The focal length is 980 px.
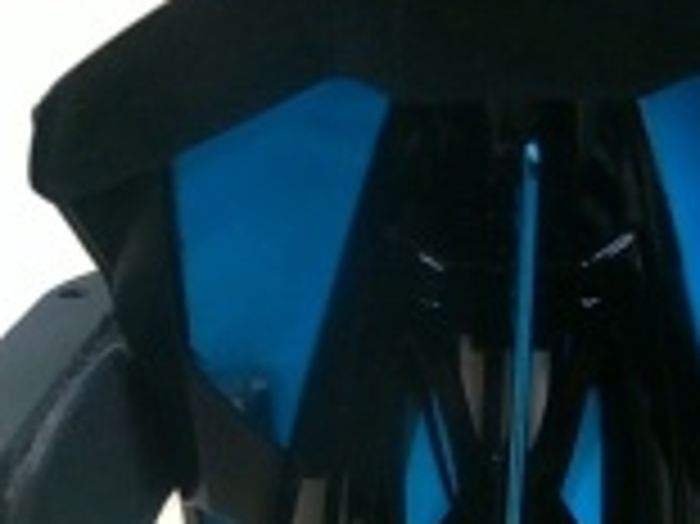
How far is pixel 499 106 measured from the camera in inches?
2.80

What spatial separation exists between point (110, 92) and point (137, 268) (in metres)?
0.015

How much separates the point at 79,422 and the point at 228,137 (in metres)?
0.025

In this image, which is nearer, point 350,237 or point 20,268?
point 350,237

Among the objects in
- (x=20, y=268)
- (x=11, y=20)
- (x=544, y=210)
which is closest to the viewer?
(x=544, y=210)

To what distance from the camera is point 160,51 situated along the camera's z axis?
69 mm

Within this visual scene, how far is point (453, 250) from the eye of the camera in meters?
0.076

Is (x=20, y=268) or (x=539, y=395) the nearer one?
(x=539, y=395)

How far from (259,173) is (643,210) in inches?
1.16

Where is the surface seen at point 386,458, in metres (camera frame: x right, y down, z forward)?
(0.003, 0.016, 0.082)

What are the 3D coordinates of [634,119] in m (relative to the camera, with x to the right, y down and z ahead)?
(0.021, -0.010, 0.071)

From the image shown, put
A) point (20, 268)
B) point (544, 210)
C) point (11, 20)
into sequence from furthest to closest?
point (11, 20) → point (20, 268) → point (544, 210)

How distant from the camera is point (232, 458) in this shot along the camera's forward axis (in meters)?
0.084

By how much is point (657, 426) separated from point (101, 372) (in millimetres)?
46

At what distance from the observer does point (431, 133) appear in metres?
0.073

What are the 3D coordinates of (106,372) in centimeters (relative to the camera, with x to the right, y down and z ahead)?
(-2.0, 0.9, 8.3)

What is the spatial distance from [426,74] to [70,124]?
0.086 feet

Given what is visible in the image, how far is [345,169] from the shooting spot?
0.075 m

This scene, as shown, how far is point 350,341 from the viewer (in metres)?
0.080

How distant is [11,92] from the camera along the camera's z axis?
1.137 ft

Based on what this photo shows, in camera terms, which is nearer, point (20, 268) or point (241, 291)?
point (241, 291)

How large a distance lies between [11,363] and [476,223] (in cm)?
3.9

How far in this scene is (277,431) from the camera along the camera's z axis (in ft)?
0.272
